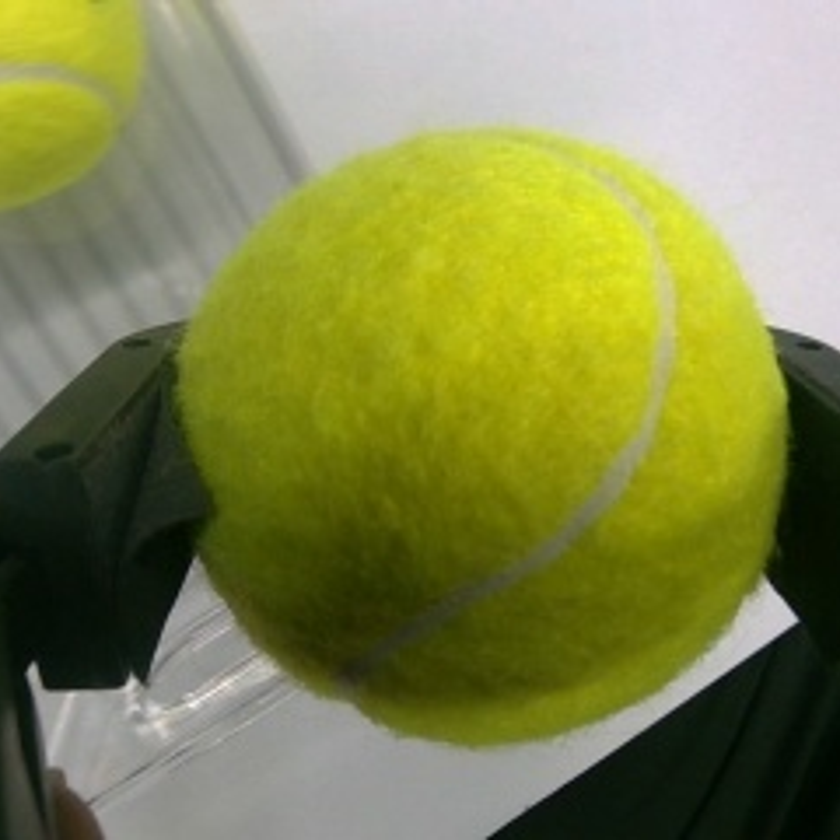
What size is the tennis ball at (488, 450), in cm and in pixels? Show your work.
Actual size ≈ 6.5 cm
Edge pixels: (440, 133), (532, 735)
Apparent size = sqrt((532 - 440)^2 + (735 - 133)^2) = 609 px
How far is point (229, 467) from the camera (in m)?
0.08
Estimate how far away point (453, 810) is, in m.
0.23
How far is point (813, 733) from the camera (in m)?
0.31
